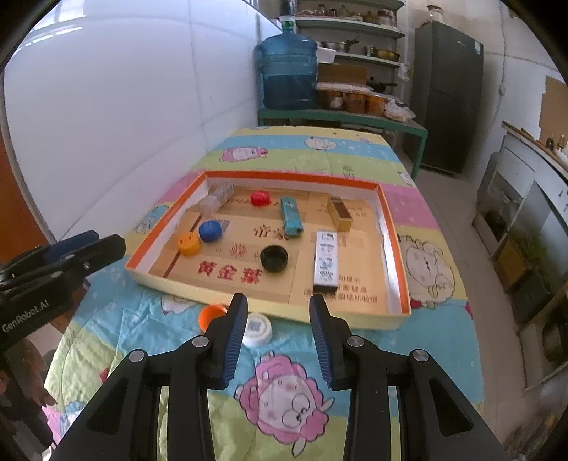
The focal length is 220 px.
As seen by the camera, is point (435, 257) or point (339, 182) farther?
point (339, 182)

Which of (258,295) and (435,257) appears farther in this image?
(435,257)

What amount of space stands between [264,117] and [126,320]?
99.7cm

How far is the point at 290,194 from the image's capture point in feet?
1.145

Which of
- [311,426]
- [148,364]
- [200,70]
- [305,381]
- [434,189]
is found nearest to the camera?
[148,364]

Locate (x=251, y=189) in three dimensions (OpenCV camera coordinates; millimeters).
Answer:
(-50, -90, 365)

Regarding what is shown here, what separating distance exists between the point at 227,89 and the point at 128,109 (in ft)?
1.398

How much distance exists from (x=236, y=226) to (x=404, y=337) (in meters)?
0.243

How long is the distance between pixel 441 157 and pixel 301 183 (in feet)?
6.685

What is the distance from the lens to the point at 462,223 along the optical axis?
43.70 inches

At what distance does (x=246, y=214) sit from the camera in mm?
312

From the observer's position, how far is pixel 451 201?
1296 millimetres

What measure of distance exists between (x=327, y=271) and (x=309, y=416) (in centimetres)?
14.4

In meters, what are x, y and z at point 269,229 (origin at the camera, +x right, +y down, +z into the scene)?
(-0.014, -0.017, 0.284)

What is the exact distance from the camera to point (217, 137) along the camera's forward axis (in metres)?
0.583

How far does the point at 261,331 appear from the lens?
0.180 meters

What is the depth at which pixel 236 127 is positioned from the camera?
27.62 inches

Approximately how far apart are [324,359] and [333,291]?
0.470 ft

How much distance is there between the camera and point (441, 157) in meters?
1.544

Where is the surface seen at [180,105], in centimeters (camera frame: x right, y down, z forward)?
(-22.5, -31.1, 38.6)

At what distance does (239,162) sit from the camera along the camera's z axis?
1.530 ft

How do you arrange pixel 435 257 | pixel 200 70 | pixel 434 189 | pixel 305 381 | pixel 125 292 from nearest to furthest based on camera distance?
pixel 305 381
pixel 125 292
pixel 435 257
pixel 200 70
pixel 434 189

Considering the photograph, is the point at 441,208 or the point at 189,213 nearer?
the point at 189,213
